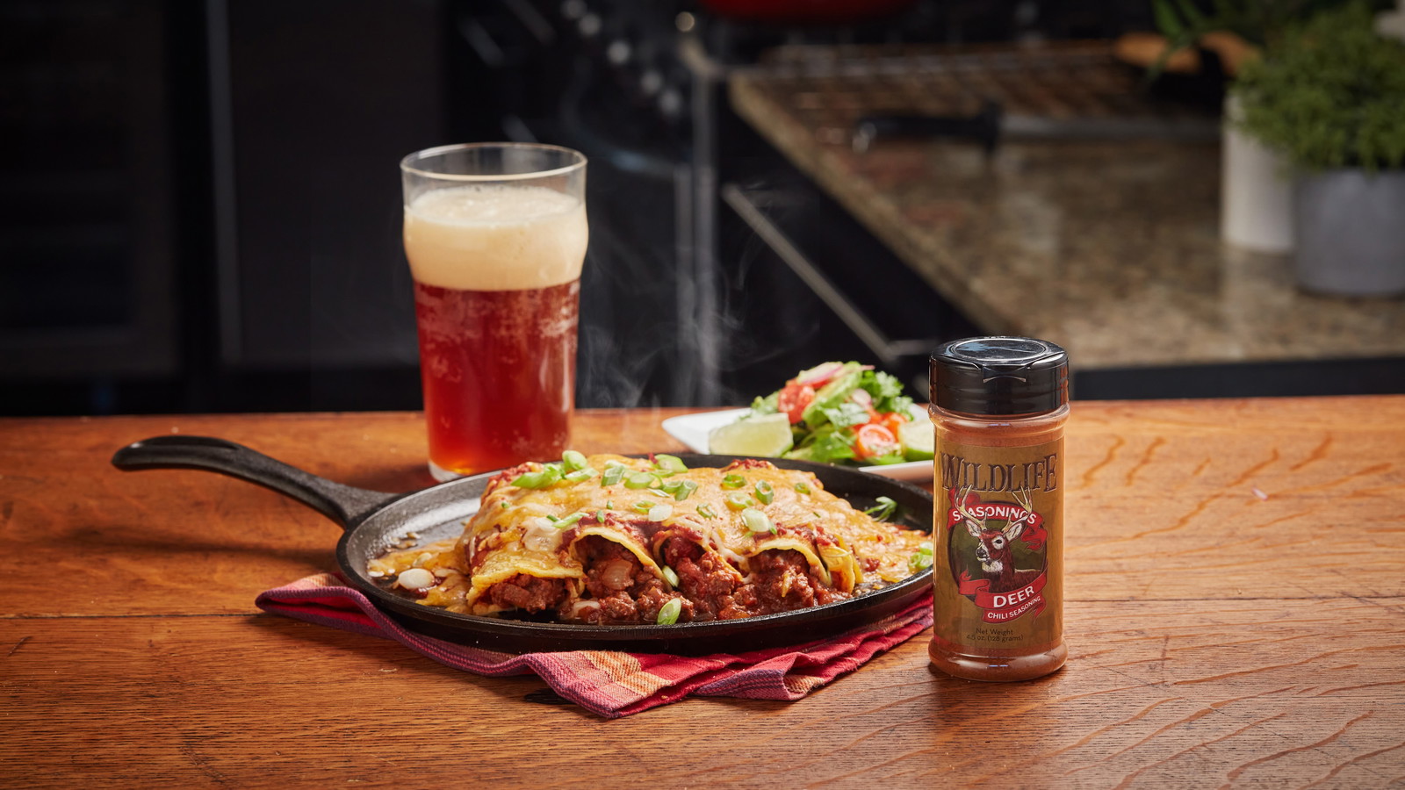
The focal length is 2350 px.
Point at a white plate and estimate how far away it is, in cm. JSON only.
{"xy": [711, 420], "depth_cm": 118.9}
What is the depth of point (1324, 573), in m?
0.992
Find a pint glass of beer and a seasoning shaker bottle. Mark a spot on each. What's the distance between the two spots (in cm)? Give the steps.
Pint glass of beer: at (496, 298), depth ≈ 110.0 cm
Seasoning shaker bottle: at (997, 506), depth ≈ 87.1 cm
Difference in the image plane ≈ 22.4 cm
Depth difference = 110.0 - 87.1 = 22.9 cm
Straight-line distance = sqrt(difference in the image plane^2 + depth difference^2) = sqrt(22.4^2 + 22.9^2) = 32.0 cm
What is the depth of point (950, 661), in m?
0.895
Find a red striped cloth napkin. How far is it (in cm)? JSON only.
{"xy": [615, 670], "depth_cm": 89.2}
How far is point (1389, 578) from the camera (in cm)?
98.6
